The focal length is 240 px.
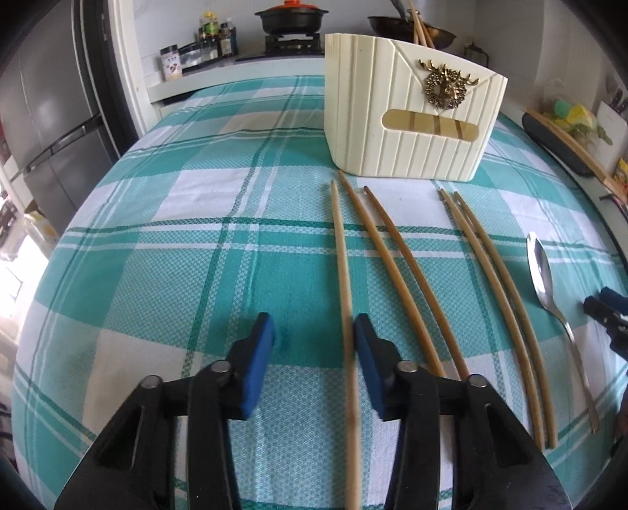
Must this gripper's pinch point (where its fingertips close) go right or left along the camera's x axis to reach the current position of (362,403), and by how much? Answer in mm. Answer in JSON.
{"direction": "right", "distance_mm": 24}

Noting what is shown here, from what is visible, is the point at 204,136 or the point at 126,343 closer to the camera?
the point at 126,343

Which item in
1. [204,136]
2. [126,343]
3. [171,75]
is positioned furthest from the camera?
[171,75]

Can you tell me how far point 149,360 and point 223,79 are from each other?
63.5 cm

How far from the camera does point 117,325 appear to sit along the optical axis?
119 mm

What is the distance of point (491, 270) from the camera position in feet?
0.451

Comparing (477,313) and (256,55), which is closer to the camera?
(477,313)

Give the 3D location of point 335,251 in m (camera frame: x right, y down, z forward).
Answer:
(0.015, -0.005, 0.155)

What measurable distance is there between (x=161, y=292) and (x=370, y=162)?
18.8 cm

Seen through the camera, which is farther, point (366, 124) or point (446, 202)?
point (446, 202)

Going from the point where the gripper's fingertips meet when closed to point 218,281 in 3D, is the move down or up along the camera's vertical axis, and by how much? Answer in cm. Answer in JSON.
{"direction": "up", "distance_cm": 2.2}

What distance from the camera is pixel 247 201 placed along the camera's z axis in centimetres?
18.5

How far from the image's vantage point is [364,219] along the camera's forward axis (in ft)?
0.550

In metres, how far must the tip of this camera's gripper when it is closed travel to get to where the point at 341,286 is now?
0.027

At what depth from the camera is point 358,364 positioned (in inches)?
4.40

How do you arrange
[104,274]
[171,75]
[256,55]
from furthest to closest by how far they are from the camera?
[256,55], [171,75], [104,274]

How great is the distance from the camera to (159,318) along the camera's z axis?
0.409 ft

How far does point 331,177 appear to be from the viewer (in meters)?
0.203

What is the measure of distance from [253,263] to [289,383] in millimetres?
76

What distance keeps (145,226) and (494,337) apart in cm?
27.4

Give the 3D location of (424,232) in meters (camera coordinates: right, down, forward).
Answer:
(0.083, -0.020, 0.164)

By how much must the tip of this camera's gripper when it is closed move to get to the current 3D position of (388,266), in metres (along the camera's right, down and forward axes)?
(0.048, -0.031, 0.014)

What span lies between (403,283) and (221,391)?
0.112 m

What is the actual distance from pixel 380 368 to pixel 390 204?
139mm

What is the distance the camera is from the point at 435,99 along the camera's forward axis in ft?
0.450

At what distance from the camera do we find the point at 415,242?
0.519 feet

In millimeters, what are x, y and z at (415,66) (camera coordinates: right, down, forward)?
(73, -137, 119)
